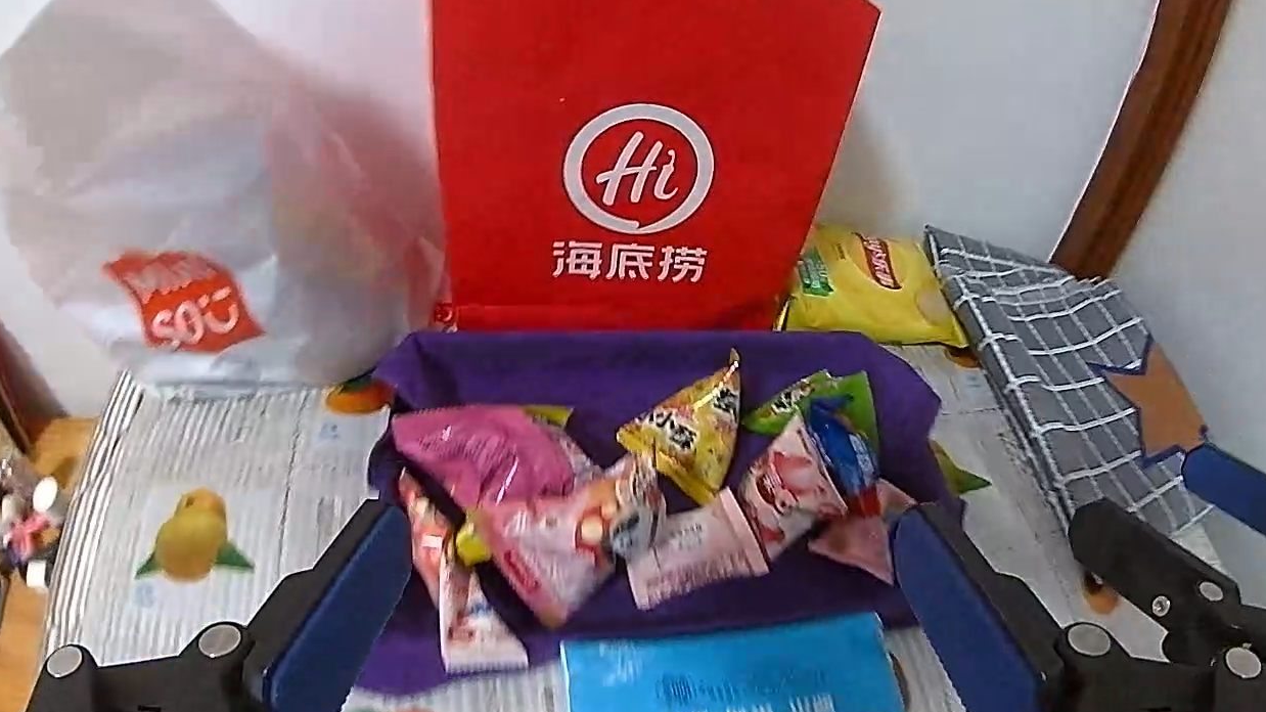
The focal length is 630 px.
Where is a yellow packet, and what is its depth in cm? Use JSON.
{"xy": [690, 433], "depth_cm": 36.7}
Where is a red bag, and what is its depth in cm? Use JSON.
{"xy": [644, 109], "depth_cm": 31.4}
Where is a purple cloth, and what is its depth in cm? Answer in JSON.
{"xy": [611, 377], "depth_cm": 42.4}
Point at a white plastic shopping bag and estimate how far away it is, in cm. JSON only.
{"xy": [184, 202], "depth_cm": 23.8}
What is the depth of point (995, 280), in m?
0.54
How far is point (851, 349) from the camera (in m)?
0.44
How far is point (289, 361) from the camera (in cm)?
35.0
